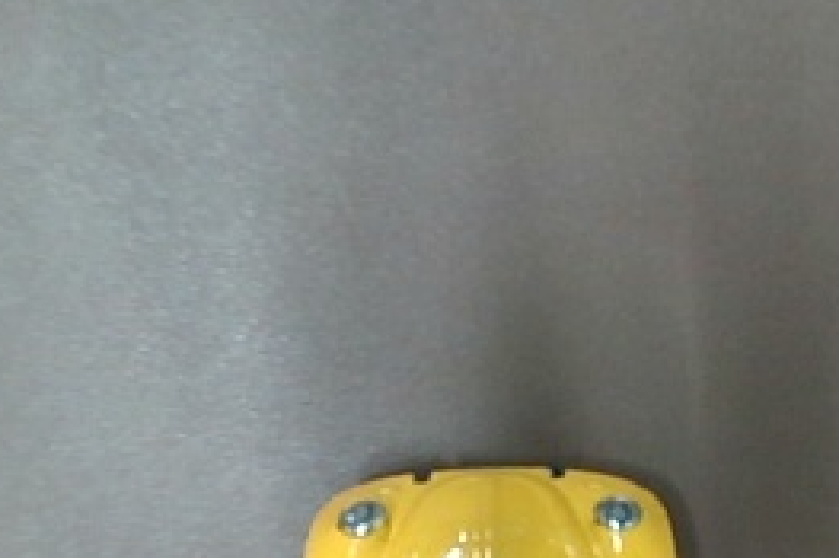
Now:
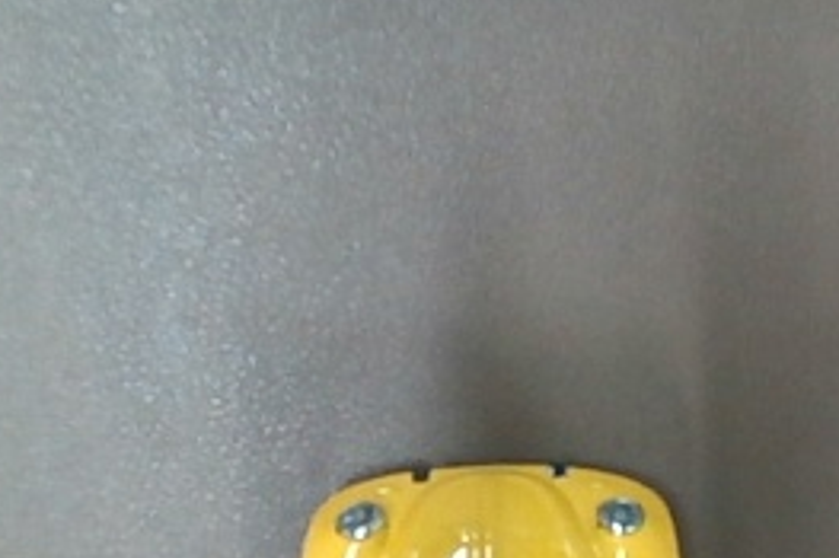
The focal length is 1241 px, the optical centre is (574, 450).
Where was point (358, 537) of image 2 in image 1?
moved
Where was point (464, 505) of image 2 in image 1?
moved
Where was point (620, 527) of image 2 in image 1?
moved
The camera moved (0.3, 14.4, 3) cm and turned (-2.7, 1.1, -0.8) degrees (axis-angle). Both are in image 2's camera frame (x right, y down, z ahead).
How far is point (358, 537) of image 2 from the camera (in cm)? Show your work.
Match in image 1: it moved, so can't triangulate
Estimated depth ≈ 14.4 cm
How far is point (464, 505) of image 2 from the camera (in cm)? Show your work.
Match in image 1: it moved, so can't triangulate
Estimated depth ≈ 14.2 cm
